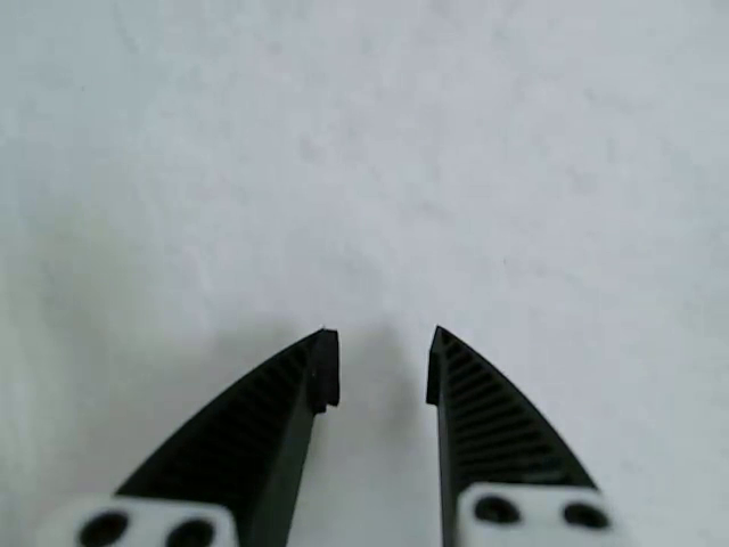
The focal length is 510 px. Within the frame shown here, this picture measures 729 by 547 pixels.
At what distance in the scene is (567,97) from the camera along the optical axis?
0.145 meters

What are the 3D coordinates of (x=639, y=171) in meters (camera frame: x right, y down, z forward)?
(0.073, -0.027, 0.138)

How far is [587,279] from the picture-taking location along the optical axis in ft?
0.453

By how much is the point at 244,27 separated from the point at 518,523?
0.153m

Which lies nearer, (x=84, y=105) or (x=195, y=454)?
(x=195, y=454)

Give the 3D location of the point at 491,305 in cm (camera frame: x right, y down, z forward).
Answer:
(3.5, 0.9, 14.2)

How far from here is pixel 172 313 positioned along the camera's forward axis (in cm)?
15.0

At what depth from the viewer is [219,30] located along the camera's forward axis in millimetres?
161

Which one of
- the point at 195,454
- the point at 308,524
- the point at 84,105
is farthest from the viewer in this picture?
the point at 84,105

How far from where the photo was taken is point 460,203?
0.478 ft

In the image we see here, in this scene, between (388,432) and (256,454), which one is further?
(388,432)

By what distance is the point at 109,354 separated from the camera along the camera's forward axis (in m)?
0.155

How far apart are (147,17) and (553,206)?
140mm

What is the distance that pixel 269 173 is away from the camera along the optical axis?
6.07 inches

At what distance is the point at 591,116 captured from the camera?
5.61 inches

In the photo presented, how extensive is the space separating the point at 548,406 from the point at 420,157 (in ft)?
0.251

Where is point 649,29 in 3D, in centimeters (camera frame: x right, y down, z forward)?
(7.9, -6.8, 14.2)

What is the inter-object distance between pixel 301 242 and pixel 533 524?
0.098m

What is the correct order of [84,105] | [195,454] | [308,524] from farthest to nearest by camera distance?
[84,105] > [308,524] > [195,454]

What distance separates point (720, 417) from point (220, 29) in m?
0.180

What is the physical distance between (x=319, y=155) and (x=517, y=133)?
0.058m

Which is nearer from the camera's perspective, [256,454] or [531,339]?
[256,454]

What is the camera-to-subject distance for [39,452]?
154mm
